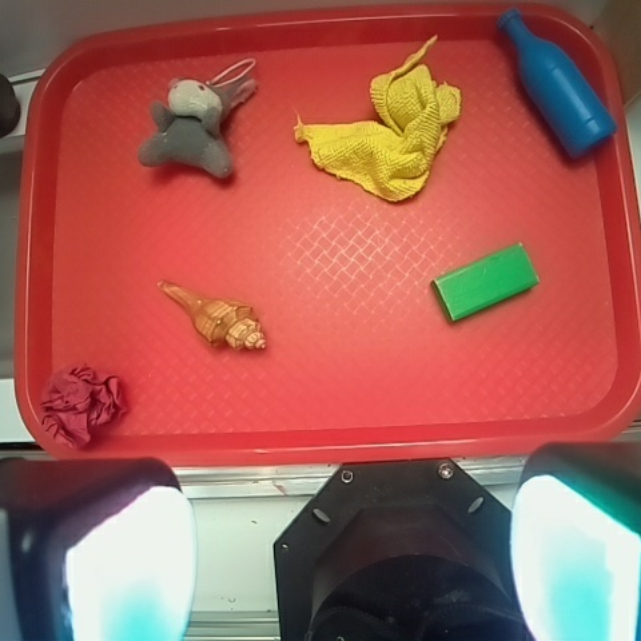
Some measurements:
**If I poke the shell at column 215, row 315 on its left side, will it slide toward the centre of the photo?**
yes

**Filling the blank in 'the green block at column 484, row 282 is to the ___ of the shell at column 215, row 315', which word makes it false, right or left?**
left

